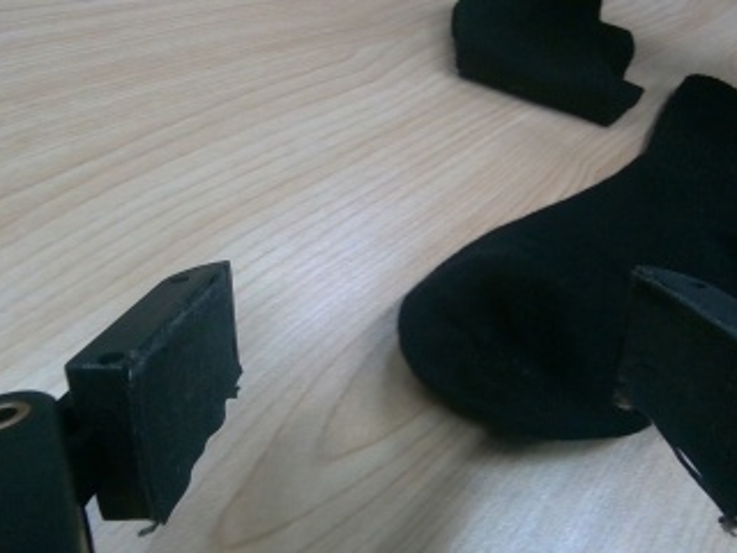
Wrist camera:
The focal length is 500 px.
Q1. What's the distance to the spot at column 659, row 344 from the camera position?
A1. 8.3 cm

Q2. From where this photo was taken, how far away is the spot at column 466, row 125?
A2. 21.8 cm

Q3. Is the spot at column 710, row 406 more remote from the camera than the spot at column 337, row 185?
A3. no

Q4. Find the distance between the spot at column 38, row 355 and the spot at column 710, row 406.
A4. 14.1 cm

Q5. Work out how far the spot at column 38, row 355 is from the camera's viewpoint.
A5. 12.3 cm

